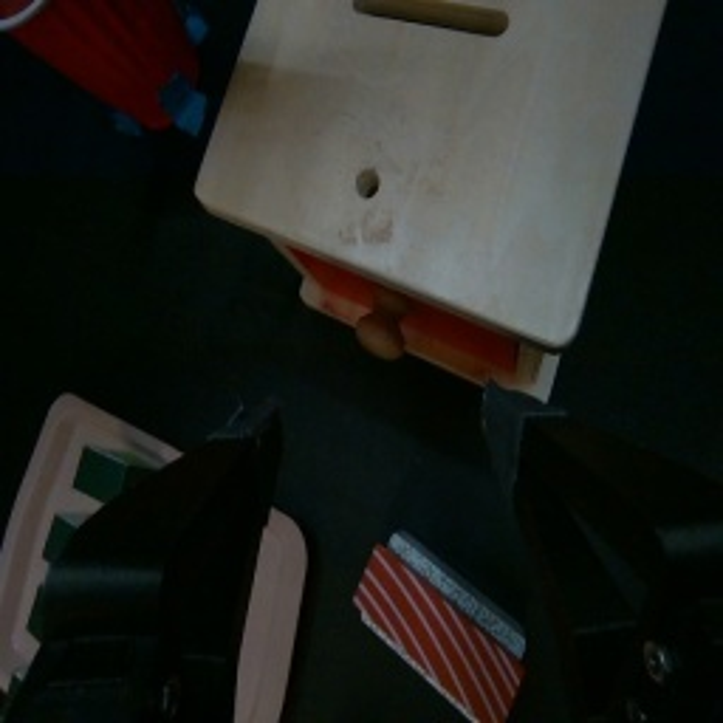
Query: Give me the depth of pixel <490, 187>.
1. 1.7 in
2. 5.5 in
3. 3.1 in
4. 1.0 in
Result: 2
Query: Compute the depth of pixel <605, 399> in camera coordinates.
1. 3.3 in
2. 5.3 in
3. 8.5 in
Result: 3
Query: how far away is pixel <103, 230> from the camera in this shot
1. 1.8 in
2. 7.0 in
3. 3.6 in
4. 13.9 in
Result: 4
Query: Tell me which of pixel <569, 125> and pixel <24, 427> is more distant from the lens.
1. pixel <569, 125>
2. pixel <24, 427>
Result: 2
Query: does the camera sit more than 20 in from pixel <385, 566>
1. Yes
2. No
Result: 2
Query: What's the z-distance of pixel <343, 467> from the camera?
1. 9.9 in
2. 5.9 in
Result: 1
